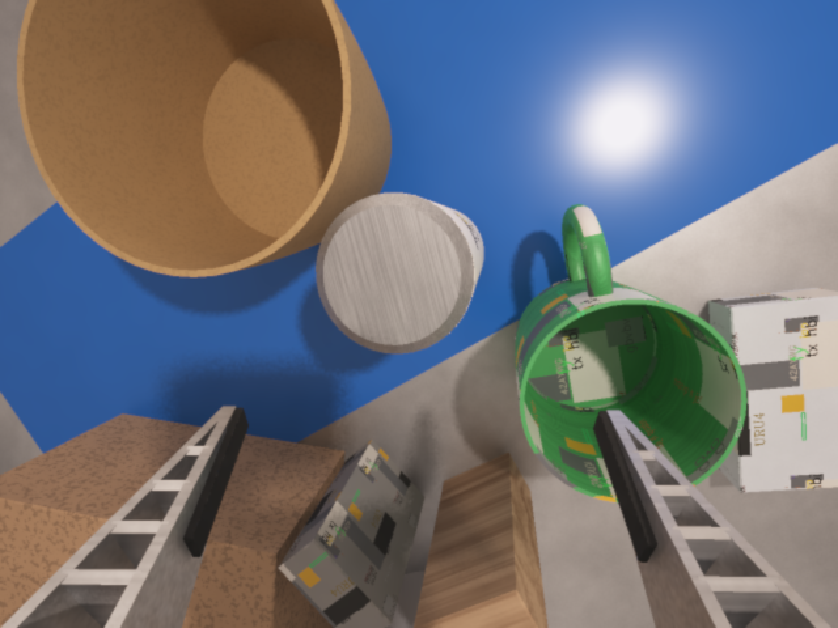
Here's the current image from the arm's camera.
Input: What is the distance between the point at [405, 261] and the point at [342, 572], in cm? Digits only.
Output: 14.6
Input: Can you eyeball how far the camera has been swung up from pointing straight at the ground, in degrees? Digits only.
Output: 14
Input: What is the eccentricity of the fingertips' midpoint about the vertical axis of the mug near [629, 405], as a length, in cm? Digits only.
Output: 7.2
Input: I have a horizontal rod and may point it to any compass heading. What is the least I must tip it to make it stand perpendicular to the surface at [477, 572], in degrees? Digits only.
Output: 0
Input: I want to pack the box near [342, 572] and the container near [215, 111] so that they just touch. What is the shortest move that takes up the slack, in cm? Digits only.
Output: 12.1
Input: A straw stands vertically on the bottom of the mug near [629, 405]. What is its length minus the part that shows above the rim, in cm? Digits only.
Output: 9.6
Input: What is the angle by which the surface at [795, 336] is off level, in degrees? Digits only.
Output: 0
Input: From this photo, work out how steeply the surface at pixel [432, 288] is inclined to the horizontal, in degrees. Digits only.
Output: 0
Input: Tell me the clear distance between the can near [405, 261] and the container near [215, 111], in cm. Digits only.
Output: 1.2
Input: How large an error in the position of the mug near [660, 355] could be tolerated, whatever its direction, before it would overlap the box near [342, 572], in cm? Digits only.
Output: 9.9
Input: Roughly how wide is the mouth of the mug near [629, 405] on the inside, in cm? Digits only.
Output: 7.8
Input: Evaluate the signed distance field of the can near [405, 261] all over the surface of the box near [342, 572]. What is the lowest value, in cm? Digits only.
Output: 10.0
